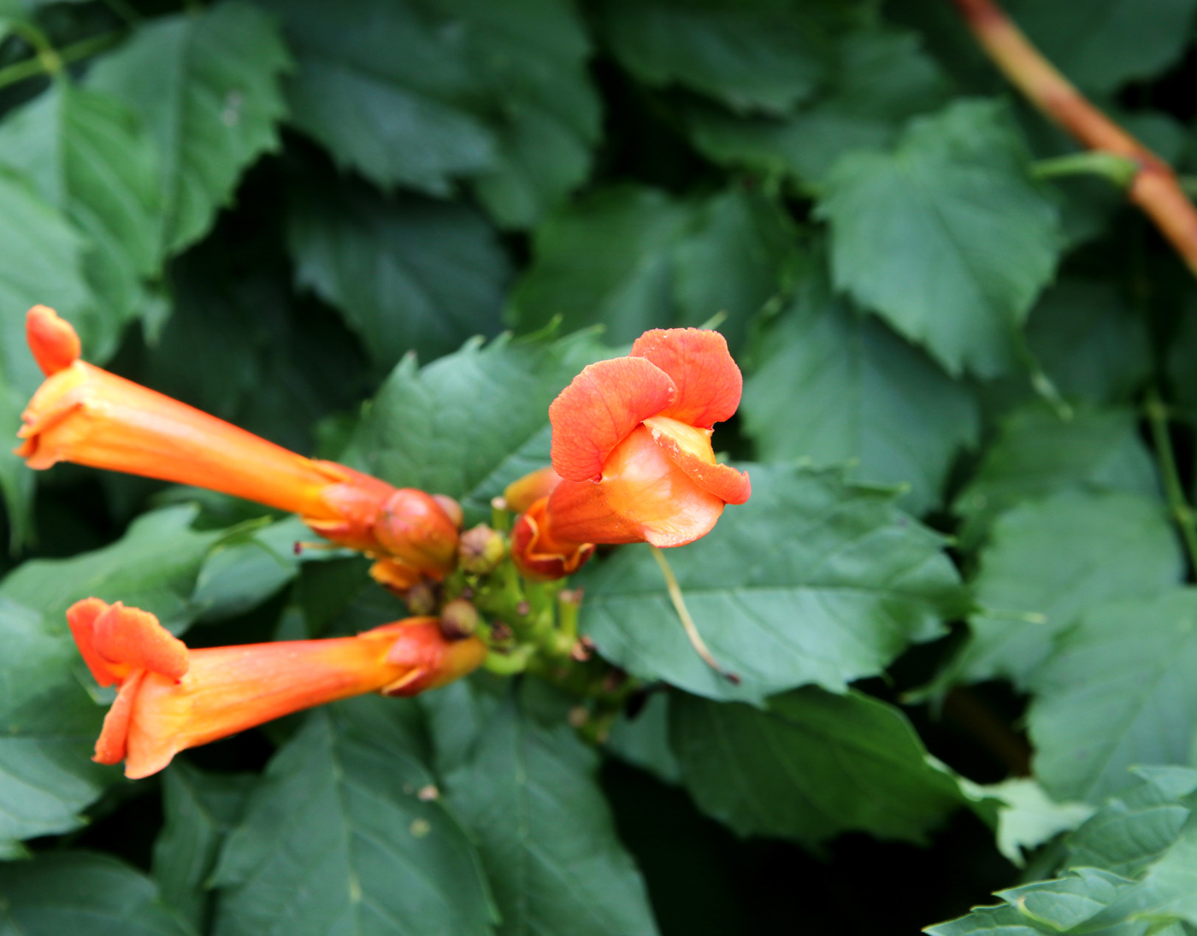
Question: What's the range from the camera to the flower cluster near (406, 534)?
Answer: 19.6 cm

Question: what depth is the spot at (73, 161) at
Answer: 27.3 cm

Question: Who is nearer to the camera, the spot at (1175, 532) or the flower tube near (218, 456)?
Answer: the flower tube near (218, 456)

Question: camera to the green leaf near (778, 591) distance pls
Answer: 21.3 cm

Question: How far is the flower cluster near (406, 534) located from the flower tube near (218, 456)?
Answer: 3.1 cm

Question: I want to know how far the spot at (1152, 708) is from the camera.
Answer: 23.8 cm

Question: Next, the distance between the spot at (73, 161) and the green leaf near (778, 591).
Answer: 17.5 cm

